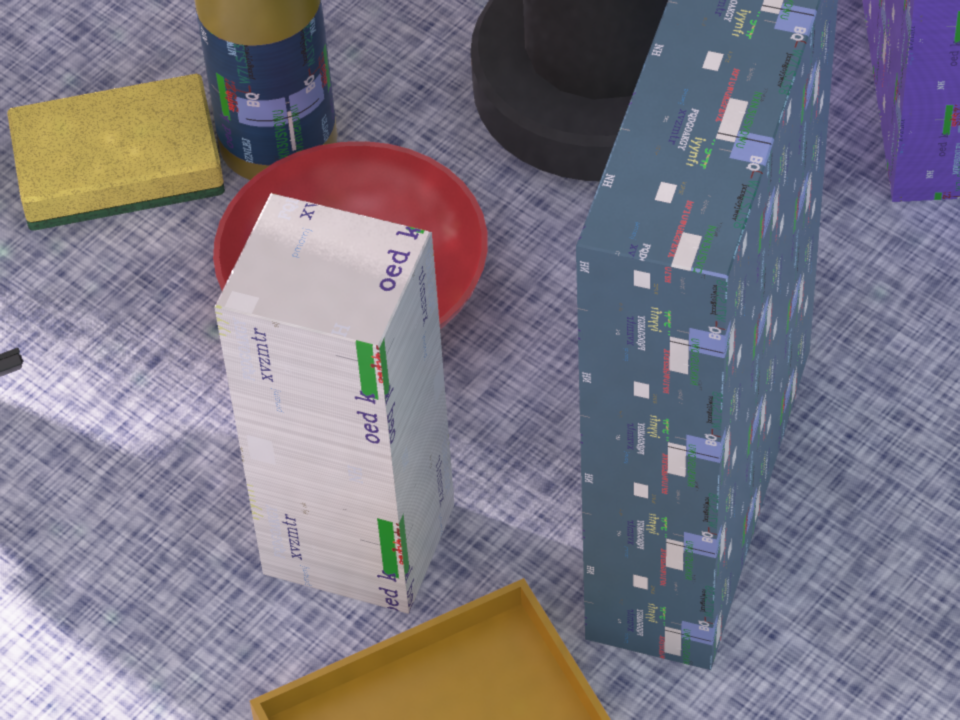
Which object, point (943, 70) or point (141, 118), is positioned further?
point (141, 118)

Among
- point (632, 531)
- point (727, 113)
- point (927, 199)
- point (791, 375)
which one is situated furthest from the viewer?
point (927, 199)

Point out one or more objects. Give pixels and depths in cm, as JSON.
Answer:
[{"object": "sponge", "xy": [115, 152], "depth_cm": 151.9}]

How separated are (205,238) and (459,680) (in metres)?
0.298

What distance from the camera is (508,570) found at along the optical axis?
4.545 ft

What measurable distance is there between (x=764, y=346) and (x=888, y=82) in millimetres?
277

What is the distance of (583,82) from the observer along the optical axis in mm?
1507

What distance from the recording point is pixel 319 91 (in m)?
1.500

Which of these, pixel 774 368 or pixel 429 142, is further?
pixel 429 142

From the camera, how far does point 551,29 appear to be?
148.8 centimetres

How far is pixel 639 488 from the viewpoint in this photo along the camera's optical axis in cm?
124.9

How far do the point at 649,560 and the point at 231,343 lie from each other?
207 mm

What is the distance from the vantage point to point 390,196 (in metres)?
1.509

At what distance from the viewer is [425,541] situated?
4.492 ft

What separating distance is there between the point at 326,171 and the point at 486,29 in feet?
0.389

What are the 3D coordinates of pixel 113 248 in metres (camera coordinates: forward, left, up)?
(1.513, 0.187, 0.057)

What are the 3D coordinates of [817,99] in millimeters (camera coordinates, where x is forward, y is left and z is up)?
(1265, -144, 111)

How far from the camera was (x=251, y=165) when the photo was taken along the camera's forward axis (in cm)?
152.6
